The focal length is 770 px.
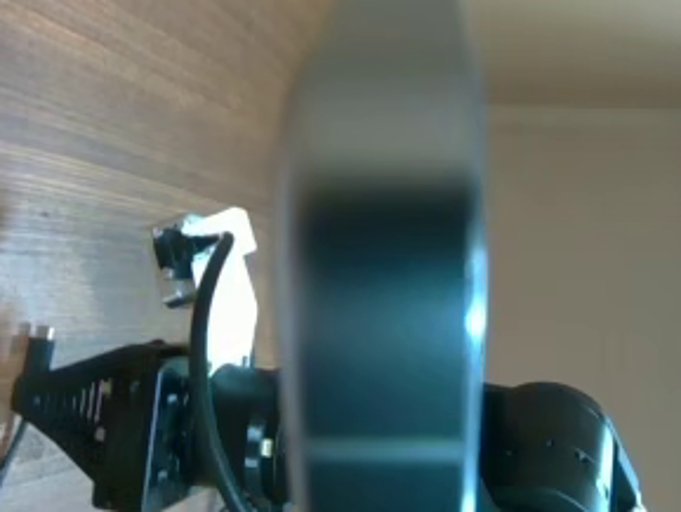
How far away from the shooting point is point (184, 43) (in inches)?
19.76

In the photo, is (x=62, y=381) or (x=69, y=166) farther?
(x=69, y=166)

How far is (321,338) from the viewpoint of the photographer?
0.158 feet

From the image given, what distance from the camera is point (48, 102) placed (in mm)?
396

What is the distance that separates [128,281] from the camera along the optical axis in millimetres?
469

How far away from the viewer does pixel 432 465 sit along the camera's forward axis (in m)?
0.052

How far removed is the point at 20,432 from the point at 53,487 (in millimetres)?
44

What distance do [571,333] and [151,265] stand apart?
0.718 meters

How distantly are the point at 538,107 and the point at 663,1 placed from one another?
398mm

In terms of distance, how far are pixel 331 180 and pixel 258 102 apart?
0.568 m

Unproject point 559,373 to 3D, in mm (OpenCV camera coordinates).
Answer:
(308, 165, 1055)

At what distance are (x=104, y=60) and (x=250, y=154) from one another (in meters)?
0.177

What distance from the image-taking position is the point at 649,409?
1008 millimetres

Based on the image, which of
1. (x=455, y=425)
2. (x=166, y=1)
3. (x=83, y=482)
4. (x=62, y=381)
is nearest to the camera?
(x=455, y=425)

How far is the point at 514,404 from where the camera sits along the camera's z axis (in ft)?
1.081

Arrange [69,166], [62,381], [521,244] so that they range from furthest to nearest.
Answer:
[521,244] > [69,166] > [62,381]

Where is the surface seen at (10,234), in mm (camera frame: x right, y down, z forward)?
(-158, -10, 381)

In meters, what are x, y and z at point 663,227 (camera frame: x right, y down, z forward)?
(0.443, -0.039, 1.012)

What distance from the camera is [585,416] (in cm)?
32.7

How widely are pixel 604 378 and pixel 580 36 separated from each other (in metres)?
0.478

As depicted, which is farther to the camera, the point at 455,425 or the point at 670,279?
the point at 670,279

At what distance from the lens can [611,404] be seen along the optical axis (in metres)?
1.029

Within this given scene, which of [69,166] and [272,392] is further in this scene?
[69,166]
